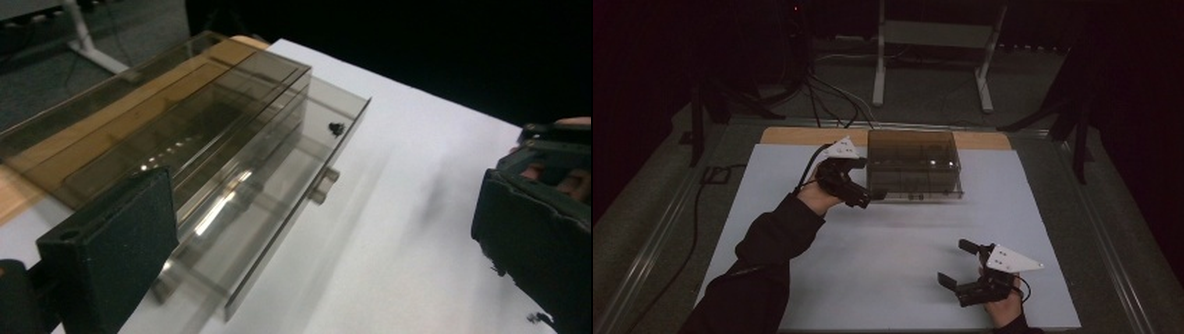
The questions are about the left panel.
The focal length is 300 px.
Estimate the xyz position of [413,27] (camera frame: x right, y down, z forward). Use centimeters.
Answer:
(34.4, -41.1, 87.9)

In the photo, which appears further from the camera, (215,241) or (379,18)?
(379,18)

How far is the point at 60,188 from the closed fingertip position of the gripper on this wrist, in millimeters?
164

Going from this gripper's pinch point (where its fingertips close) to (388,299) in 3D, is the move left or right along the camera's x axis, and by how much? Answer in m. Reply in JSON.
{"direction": "right", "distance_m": 0.072}

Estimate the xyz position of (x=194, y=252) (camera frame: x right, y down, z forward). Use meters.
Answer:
(-0.087, 0.074, 0.261)

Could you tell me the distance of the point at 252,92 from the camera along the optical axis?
0.345 m

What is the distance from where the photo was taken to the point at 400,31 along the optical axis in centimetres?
91.1

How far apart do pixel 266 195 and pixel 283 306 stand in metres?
0.115

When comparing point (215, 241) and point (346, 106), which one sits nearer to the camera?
point (215, 241)

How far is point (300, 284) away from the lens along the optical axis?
265mm

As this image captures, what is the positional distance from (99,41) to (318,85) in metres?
1.834

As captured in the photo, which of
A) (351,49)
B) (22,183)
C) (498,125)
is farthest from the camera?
(351,49)

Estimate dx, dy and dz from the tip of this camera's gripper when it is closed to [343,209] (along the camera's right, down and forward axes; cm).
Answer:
(4.2, 3.8, 21.1)

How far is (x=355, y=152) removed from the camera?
38.6 cm

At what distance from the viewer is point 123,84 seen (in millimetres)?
273

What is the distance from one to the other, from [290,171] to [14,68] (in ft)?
5.660

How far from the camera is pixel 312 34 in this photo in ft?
3.772

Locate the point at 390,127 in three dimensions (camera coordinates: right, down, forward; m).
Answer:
(0.135, -0.057, 0.427)

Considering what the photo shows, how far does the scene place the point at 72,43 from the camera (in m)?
1.535

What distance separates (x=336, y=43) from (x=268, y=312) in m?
1.040

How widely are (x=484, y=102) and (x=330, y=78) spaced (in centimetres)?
59.7

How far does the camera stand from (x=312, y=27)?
113.4 cm

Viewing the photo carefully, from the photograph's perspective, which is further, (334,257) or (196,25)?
(196,25)

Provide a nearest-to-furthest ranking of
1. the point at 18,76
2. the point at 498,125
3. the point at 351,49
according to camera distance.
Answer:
the point at 498,125
the point at 351,49
the point at 18,76

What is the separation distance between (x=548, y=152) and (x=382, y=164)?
162 mm

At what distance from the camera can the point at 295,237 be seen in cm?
29.6

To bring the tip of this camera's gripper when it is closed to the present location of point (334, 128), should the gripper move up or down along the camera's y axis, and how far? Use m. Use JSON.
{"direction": "up", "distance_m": 0.045}
